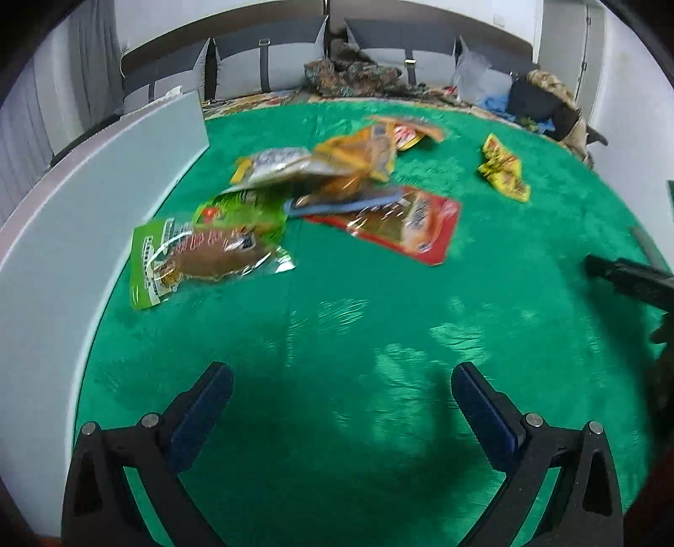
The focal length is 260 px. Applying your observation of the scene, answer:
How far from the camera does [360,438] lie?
0.350ft

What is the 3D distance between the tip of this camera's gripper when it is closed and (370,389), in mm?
24

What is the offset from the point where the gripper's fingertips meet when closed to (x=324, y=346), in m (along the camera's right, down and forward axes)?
(-0.008, -0.004, 0.005)

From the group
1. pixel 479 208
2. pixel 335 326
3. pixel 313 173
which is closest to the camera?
pixel 335 326

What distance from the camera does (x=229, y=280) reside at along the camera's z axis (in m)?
0.161

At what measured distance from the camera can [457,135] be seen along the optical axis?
1.138 feet

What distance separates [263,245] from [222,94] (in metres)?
1.315

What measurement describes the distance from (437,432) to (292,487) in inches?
2.88

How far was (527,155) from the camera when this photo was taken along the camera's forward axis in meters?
0.337

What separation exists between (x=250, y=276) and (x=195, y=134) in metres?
0.276

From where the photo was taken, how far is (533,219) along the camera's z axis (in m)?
0.210

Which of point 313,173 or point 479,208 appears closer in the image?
point 313,173

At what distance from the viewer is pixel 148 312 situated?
14.6 cm

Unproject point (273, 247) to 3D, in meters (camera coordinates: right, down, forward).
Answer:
(-0.043, -0.026, 0.163)

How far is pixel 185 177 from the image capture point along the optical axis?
265 mm

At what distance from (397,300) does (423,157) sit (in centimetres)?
21.9

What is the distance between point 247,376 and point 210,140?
1.324ft

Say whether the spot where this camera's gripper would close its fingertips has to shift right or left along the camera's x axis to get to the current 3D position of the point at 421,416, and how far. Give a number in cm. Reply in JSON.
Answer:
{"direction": "right", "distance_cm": 4.0}

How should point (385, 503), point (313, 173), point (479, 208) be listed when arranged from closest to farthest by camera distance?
point (385, 503), point (313, 173), point (479, 208)

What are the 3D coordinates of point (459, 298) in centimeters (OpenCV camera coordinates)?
(7.6, 0.7, 15.3)

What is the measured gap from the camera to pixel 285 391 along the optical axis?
12.1 centimetres

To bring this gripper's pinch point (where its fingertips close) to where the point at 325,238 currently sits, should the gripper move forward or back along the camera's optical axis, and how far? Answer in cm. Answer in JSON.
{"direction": "forward", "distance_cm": 5.5}

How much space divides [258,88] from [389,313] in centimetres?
128.7

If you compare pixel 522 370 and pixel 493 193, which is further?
pixel 493 193

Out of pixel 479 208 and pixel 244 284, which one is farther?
pixel 479 208

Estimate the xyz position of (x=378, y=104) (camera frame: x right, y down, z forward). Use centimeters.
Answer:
(8.3, -39.0, 44.9)

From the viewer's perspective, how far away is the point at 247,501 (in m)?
0.085
